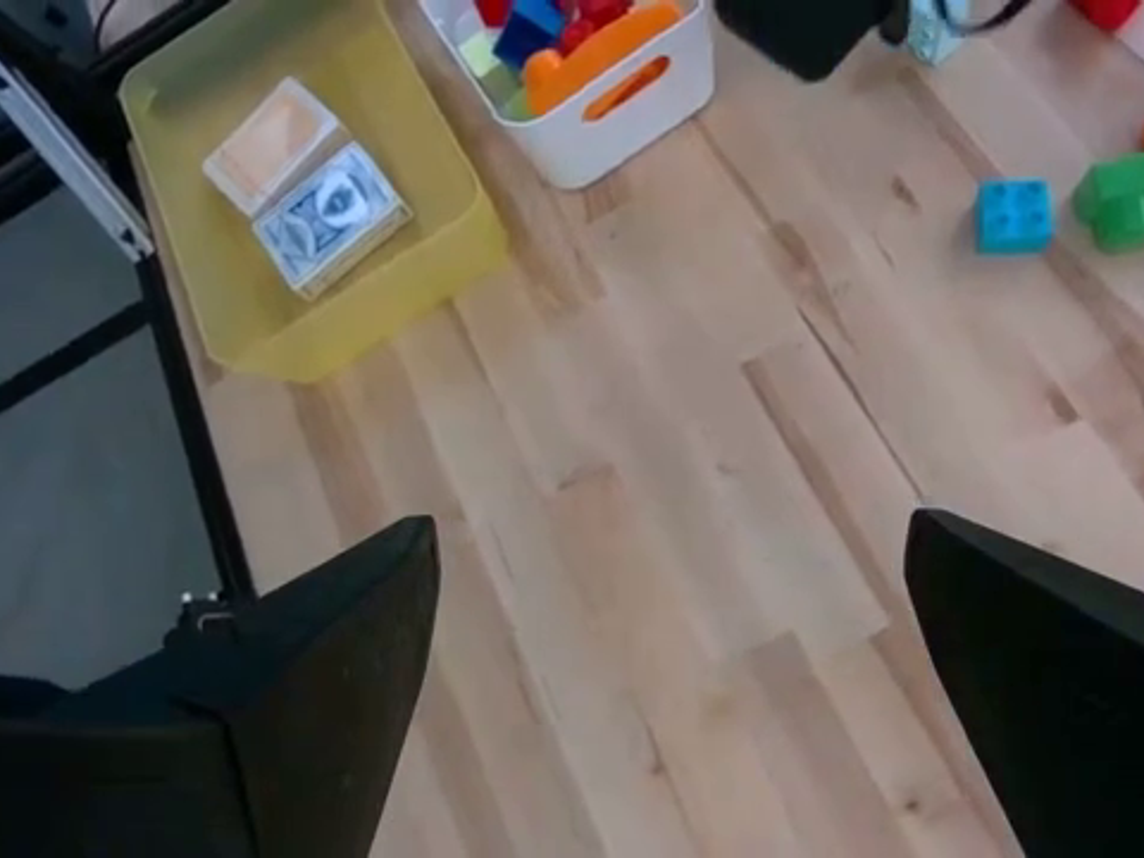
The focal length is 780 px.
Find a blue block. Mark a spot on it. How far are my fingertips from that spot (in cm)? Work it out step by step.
Where the fingertips would meet: at (693, 554), depth ≈ 10.9 cm
Blue block: at (1016, 227), depth ≈ 39.1 cm
Ahead = object depth - fingertip depth = 39.1 - 10.9 = 28.2 cm
Right of the fingertips ≈ 19.2 cm
Down from the fingertips ≈ -11.7 cm
Distance = √(ahead² + right² + down²) = √(28.2² + 19.2² + (-11.7)²) = 36.1 cm
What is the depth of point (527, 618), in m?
0.423
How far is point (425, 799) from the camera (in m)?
0.411
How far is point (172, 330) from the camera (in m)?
0.541
